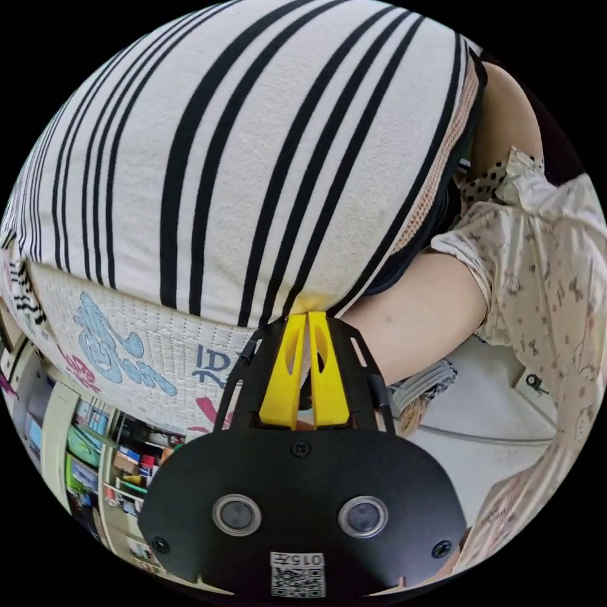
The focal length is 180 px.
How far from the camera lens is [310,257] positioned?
0.118 m

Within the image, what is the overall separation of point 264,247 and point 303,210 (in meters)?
0.034

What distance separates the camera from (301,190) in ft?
0.293

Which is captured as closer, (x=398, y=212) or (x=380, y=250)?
(x=398, y=212)

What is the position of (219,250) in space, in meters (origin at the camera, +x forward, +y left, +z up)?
(0.104, 0.057, 0.039)

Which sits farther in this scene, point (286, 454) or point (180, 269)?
point (180, 269)

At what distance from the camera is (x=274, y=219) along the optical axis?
0.321 feet

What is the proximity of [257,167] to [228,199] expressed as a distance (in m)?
0.025

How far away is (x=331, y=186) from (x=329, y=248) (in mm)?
41

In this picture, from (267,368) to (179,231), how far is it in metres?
0.101

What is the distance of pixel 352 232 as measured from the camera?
0.111 meters

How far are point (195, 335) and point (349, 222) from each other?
16.5 centimetres

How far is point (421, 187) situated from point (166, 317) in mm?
239

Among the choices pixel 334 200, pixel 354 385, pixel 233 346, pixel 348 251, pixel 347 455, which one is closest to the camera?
pixel 347 455

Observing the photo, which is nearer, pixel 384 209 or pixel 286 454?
pixel 286 454

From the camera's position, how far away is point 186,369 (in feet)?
0.590

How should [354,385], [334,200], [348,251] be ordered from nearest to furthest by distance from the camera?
1. [354,385]
2. [334,200]
3. [348,251]

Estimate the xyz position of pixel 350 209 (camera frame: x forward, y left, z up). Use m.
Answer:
(0.101, -0.028, 0.064)

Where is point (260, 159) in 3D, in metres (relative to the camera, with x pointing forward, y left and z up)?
(0.074, 0.025, 0.083)

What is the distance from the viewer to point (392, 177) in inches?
3.49

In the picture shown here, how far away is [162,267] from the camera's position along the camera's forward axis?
10.2 centimetres

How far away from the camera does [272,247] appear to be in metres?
0.109

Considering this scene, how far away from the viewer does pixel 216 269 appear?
0.369ft
